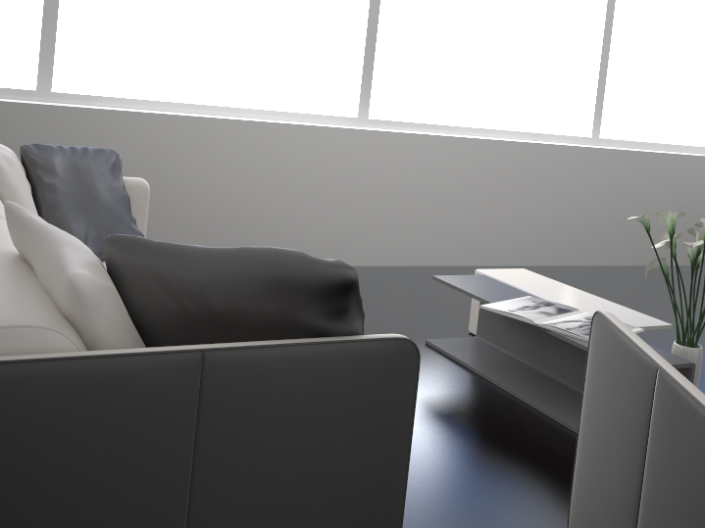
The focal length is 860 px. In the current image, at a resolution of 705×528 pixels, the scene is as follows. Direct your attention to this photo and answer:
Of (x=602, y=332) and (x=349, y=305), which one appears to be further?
(x=602, y=332)

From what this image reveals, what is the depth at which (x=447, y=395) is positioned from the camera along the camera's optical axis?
135 inches

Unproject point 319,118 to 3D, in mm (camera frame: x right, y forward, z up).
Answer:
(-213, 5414, 921)

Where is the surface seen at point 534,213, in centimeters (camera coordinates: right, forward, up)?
(128, 604, 35)

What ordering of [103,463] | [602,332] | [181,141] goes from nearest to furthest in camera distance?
[103,463] < [602,332] < [181,141]

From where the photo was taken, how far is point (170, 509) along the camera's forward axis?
1.62 metres

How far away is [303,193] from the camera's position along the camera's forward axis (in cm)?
527

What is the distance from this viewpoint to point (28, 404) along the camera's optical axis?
1462 mm

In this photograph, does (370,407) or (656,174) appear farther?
(656,174)

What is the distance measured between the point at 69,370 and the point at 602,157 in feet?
17.4

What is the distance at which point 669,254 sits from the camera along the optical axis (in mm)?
6662

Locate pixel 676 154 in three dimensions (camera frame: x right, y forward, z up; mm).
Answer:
(2473, 6474, 829)

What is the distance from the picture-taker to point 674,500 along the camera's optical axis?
164 centimetres

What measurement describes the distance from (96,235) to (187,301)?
169 cm

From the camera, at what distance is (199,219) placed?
5.04 meters

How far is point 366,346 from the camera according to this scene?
174 centimetres

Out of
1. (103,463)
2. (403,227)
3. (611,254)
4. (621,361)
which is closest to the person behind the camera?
(103,463)

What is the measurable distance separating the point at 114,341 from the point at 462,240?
14.3ft

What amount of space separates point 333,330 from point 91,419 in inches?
18.5

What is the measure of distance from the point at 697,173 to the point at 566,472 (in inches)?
176

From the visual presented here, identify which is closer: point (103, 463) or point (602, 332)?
point (103, 463)

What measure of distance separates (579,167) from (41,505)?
5.18 m

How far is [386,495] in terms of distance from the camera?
184 centimetres
